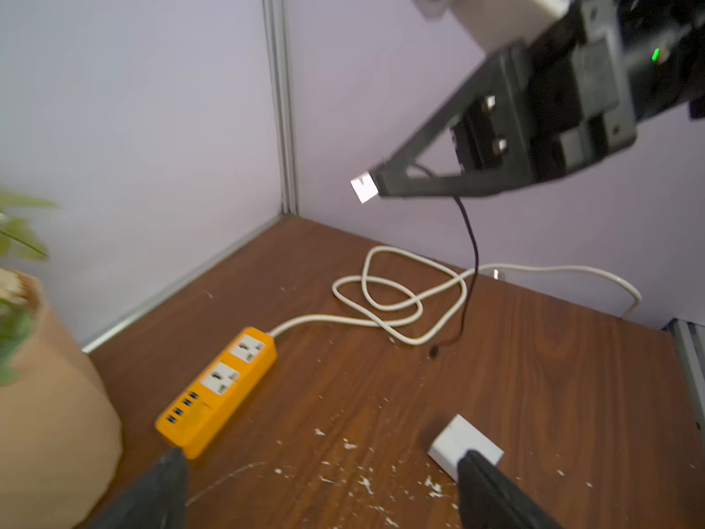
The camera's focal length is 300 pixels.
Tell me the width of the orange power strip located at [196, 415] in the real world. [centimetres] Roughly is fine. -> 6 cm
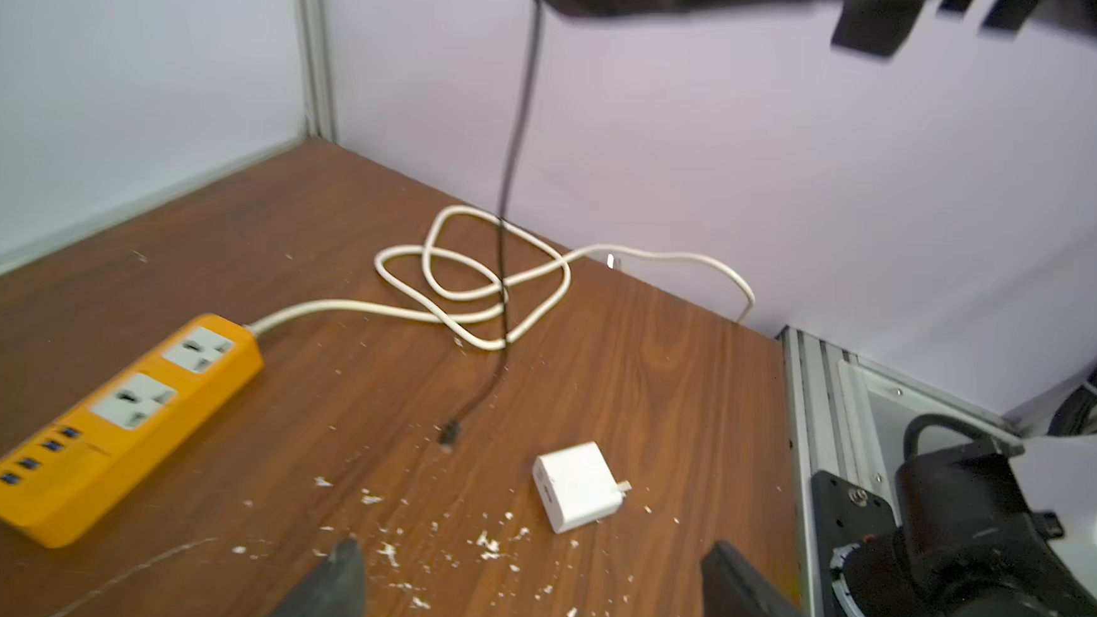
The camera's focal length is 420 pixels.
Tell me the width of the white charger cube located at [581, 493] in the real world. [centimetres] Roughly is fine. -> 6 cm
